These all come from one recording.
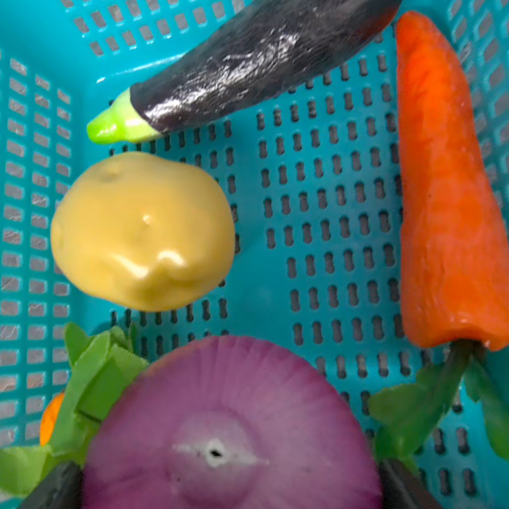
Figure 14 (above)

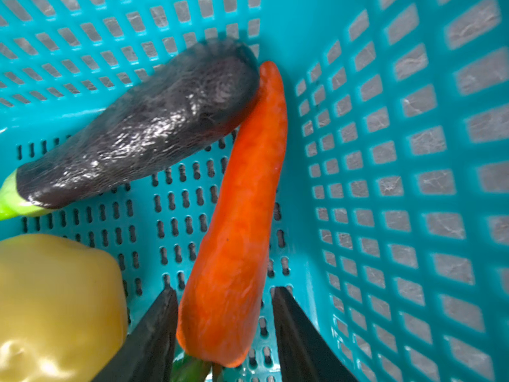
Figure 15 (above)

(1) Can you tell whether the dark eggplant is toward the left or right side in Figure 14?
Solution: Right.
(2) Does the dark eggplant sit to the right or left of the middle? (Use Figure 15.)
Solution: Left.
